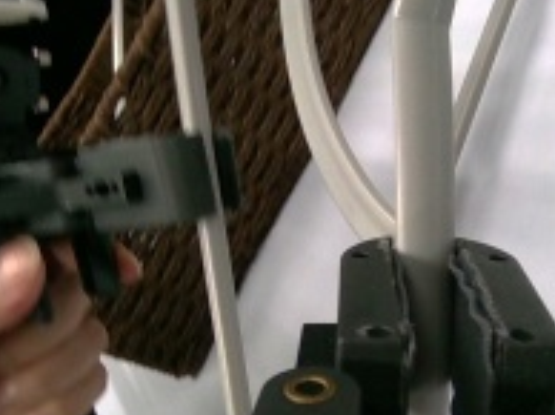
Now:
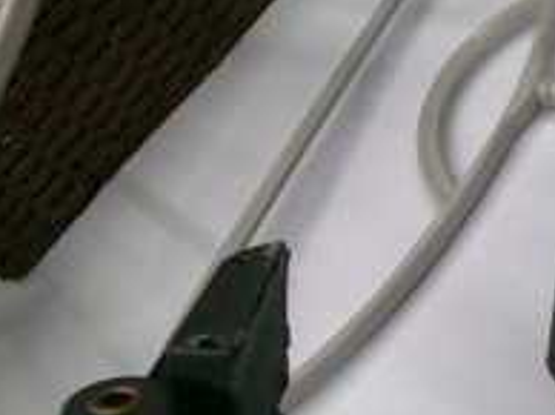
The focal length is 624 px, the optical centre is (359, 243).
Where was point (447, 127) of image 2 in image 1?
out of view
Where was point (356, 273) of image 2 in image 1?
hidden
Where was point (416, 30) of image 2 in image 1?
[541, 26]
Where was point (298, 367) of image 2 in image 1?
out of view
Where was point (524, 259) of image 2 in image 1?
out of view
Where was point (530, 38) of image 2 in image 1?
out of view
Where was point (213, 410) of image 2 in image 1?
on the gripper
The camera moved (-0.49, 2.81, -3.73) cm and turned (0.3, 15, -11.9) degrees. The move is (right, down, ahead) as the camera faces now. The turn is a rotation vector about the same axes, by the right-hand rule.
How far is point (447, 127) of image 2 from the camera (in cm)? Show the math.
Same point in image 1: out of view, so can't triangulate
Depth ≈ 27.5 cm
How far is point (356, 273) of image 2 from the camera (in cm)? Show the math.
Same point in image 1: hidden, so can't triangulate
Depth ≈ 25.8 cm
